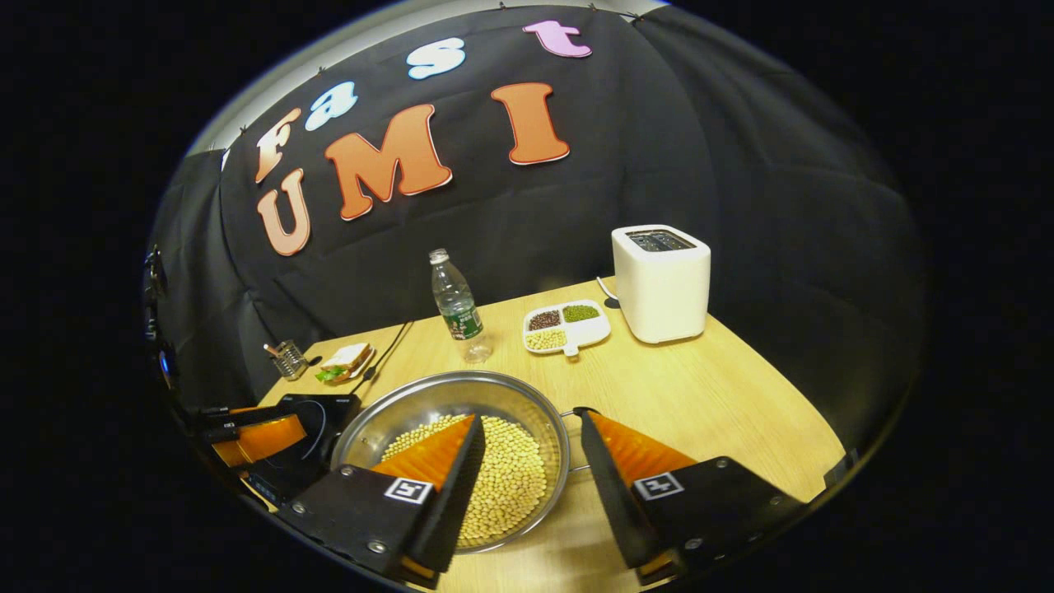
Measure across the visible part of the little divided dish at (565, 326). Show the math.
True size ≈ 15.9 cm
Edges: (523, 339), (608, 321)
Size in pixels = sqrt((608 - 523)^2 + (339 - 321)^2) = 87 px
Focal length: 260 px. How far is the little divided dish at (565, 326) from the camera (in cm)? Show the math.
Depth = focal length * true size / size in pixels = 260 * 15.9 / 87 = 47.5 cm
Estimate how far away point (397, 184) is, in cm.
59.5
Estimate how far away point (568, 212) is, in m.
0.69
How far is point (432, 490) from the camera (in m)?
0.07
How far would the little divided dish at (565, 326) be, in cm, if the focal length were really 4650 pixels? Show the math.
Depth = focal length * true size / size in pixels = 4650 * 15.9 / 87 = 849.8 cm
